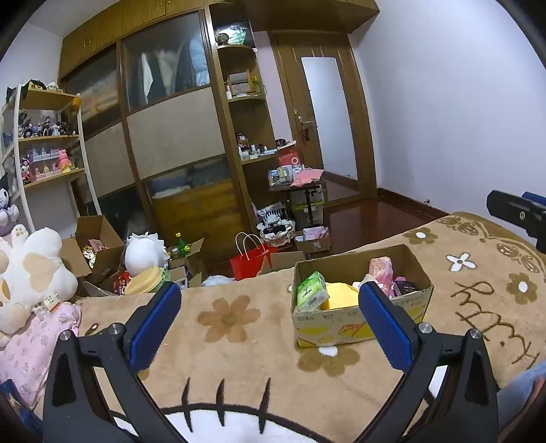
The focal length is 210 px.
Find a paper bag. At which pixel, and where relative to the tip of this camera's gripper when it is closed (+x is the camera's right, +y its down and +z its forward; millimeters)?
[250,260], offset (-91, 145, 850)

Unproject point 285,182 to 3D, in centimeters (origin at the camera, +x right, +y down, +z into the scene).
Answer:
(10.2, -26.9, 140.3)

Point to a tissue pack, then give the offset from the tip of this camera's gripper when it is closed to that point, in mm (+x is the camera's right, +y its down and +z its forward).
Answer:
(310, 291), offset (65, 76, 192)

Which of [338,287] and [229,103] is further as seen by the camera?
[229,103]

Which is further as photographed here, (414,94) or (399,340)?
(414,94)

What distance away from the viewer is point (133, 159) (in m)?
1.19

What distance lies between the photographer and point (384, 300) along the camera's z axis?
0.08 meters

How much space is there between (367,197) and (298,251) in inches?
65.77

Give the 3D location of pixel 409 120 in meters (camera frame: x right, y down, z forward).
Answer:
(1.255, -0.927, 1.430)

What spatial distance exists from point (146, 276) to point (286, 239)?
2.996ft

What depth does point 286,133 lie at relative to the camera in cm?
187.6

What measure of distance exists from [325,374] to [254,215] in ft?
4.14

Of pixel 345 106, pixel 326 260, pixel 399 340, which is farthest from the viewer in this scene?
pixel 345 106

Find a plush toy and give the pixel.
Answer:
[30, 276]

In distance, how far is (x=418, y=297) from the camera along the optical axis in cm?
26.0

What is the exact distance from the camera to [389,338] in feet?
0.23

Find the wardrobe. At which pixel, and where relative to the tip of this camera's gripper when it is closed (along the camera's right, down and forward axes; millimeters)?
[177, 136], offset (-607, -601, 1076)

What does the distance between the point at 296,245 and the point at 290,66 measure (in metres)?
1.72

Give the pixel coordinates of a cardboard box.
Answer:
(361, 320)

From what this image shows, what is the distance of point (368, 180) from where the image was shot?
2189 mm

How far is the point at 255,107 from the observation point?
4.758 ft

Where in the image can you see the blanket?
[239, 340]

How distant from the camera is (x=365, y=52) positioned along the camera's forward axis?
60.24 inches
